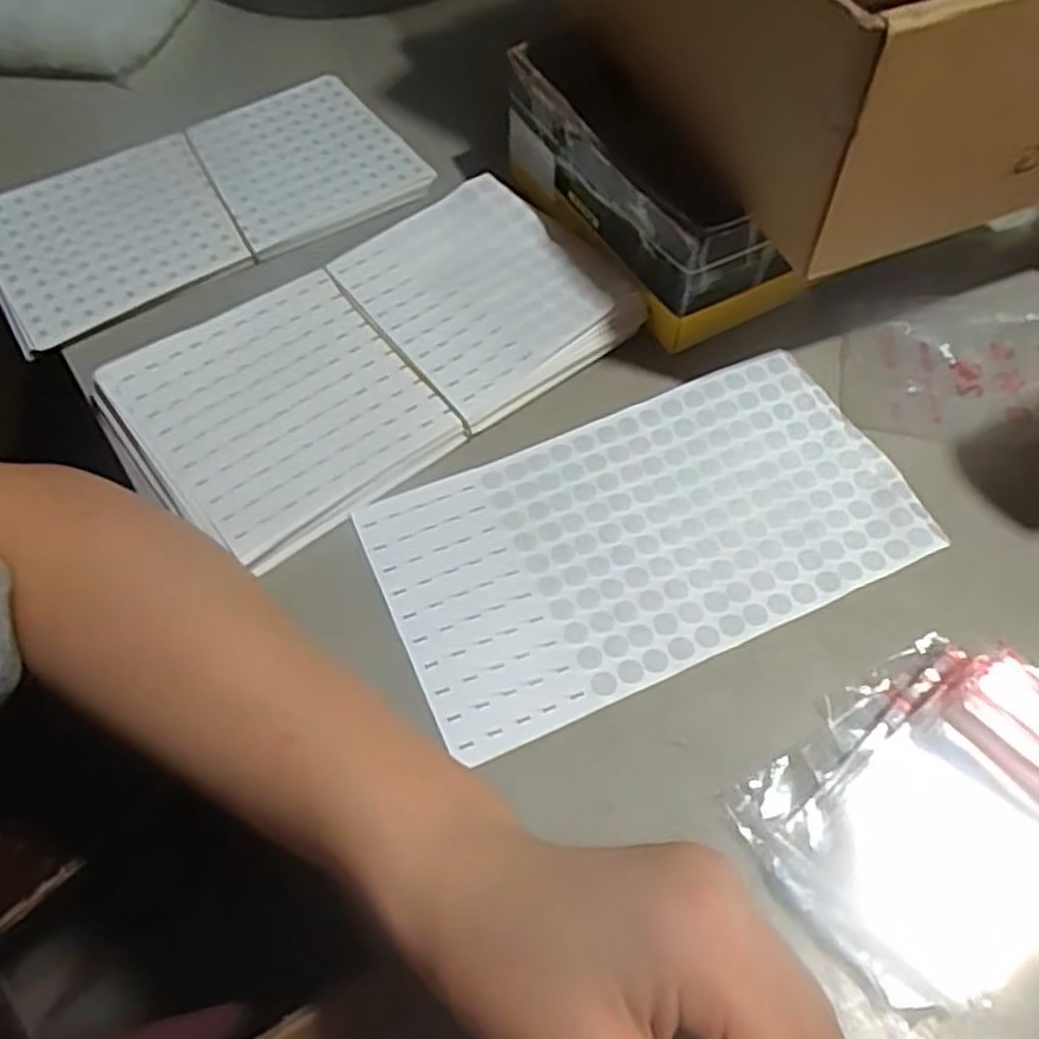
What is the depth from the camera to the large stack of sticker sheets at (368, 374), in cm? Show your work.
Edge pixels: (149, 491), (577, 237)
Real size across the line of sight ≈ 24.0 cm
Size in the image = √((577 - 149)² + (491 - 237)²) = 498 px
Focal length ≈ 840 px
Distance = focal length · real size / size in the image = 840 · 24.0 / 498 = 40.5 cm
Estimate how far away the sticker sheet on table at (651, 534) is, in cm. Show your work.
Edge pixels: (404, 650), (869, 437)
Real size across the line of sight ≈ 22.3 cm
Size in the image = √((869 - 404)² + (650 - 437)²) = 511 px
Distance = focal length · real size / size in the image = 840 · 22.3 / 511 = 36.7 cm
